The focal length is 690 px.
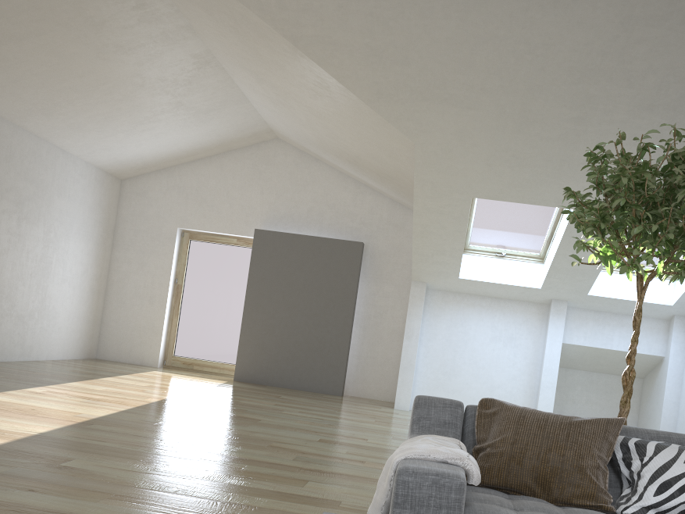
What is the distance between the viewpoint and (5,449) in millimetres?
3865

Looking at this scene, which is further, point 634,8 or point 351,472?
point 634,8

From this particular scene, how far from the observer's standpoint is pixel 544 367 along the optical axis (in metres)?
8.80

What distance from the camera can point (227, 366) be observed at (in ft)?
34.9

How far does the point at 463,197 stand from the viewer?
23.9 ft

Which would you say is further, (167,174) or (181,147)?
(167,174)

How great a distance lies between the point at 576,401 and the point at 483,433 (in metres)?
7.73

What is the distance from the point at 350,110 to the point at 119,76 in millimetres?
2722

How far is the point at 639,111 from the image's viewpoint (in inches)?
226

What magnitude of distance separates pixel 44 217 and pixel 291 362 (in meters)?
3.74

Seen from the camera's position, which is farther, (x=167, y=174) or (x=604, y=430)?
(x=167, y=174)

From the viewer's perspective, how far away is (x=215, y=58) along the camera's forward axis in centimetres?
795

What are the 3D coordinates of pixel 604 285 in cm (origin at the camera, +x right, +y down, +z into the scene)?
(331, 35, 861)

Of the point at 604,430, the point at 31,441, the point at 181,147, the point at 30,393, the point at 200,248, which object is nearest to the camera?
the point at 604,430

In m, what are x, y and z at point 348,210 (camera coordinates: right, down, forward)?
(0.10, -0.68, 10.48)

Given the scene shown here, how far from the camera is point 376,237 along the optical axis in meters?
10.4

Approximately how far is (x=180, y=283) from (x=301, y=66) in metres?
5.45

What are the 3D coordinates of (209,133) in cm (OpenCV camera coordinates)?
(-183, -170, 998)

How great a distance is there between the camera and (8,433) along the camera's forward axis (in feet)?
14.1

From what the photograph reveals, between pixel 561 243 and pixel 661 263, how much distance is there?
16.0 ft

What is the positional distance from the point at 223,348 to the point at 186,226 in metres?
1.93

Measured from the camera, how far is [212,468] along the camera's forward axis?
13.2ft

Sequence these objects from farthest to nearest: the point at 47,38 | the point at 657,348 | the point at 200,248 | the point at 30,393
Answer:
the point at 200,248
the point at 657,348
the point at 47,38
the point at 30,393
